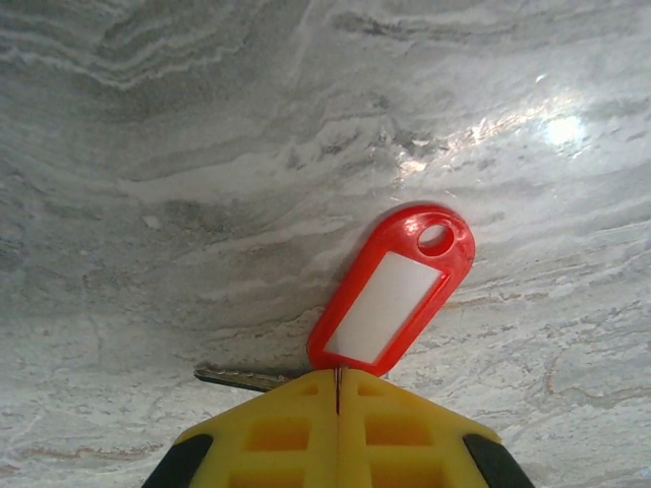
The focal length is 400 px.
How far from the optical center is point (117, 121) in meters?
0.060

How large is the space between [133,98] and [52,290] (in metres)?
0.043

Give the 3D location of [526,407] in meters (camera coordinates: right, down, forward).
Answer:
(0.059, 0.049, 0.119)

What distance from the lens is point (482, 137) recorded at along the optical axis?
0.224 ft

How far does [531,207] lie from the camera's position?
3.06 inches

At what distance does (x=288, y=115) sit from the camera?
0.205ft

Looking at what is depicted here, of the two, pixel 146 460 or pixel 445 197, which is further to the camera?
pixel 146 460

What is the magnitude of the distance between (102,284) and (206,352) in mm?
27

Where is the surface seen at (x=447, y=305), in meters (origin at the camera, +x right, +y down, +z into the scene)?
(0.027, 0.014, 0.091)

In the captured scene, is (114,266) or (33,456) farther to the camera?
(33,456)

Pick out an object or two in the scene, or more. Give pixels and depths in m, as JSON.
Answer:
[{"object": "flat red plastic key tag", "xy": [391, 295], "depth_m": 0.086}]

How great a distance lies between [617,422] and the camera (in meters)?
0.131

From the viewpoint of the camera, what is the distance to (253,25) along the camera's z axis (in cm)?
5.5

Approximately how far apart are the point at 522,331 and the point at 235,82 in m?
0.087

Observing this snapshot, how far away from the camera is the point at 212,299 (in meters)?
0.082

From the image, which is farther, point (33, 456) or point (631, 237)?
point (33, 456)

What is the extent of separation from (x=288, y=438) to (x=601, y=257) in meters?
0.077

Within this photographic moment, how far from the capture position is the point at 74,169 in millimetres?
64
